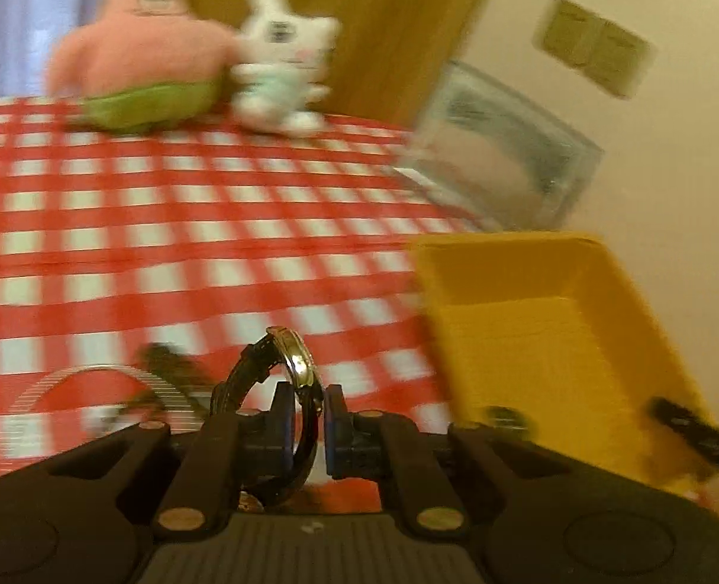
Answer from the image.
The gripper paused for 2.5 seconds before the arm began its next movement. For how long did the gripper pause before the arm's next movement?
The gripper paused for 2.5 seconds.
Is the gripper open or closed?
The gripper is closed on an object held between its fingers.
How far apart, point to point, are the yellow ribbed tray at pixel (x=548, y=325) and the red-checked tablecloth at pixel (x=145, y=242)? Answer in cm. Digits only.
36.9
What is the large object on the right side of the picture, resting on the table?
A yellow open-topped container
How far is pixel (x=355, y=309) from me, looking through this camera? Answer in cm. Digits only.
36.3
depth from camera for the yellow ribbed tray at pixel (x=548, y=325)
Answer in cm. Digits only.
40.1
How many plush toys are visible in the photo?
Two plush toys
